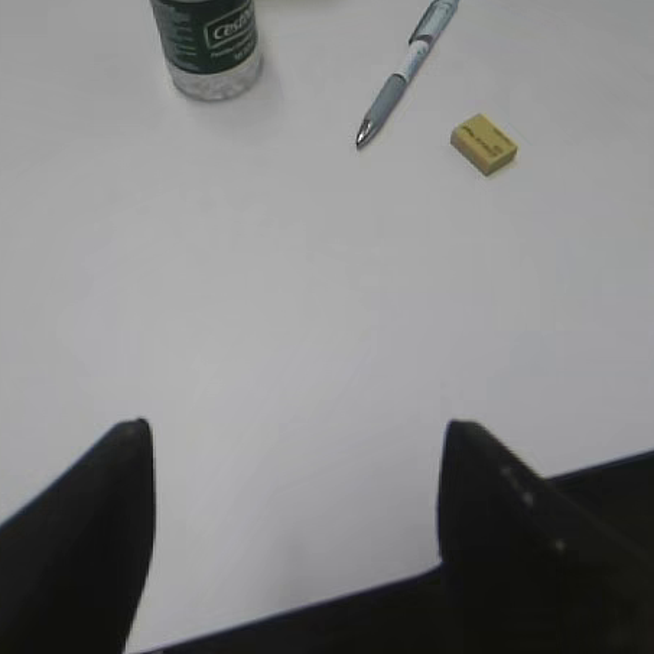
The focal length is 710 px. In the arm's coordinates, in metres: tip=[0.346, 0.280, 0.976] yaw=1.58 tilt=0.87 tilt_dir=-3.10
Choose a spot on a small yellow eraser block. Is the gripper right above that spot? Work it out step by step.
Small yellow eraser block: at (478, 140)
Where the gripper would land: (303, 601)
Offset right in the image ≈ 0.101 m
Offset up in the image ≈ 0.237 m
Image right, in the arm's axes = (cos(yaw), sin(yaw)) = (cos(1.58), sin(1.58)) = (-0.009, 1.000)
Image up, in the arm's axes = (-sin(yaw), cos(yaw)) = (-1.000, -0.009)
Move = offset right * image right + offset up * image up = 0.101 * (-0.009, 1.000) + 0.237 * (-1.000, -0.009) = (-0.238, 0.099) m
Goal = tip + move = (0.346, 0.280) + (-0.238, 0.099) = (0.108, 0.379) m
Distance to move = sqrt((-0.238)^2 + 0.099^2) = 0.258 m
Lined up (within 0.02 m)? 0.258 >= 0.02, so no
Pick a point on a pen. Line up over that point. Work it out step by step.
Pen: at (438, 18)
Where the gripper would land: (303, 601)
Offset right in the image ≈ 0.089 m
Offset up in the image ≈ 0.338 m
Image right, in the arm's axes = (cos(yaw), sin(yaw)) = (cos(1.58), sin(1.58)) = (-0.009, 1.000)
Image up, in the arm's axes = (-sin(yaw), cos(yaw)) = (-1.000, -0.009)
Move = offset right * image right + offset up * image up = 0.089 * (-0.009, 1.000) + 0.338 * (-1.000, -0.009) = (-0.339, 0.086) m
Goal = tip + move = (0.346, 0.280) + (-0.339, 0.086) = (0.007, 0.366) m
Distance to move = sqrt((-0.339)^2 + 0.086^2) = 0.350 m
Lined up before moving (within 0.02 m)? 0.350 >= 0.02, so no
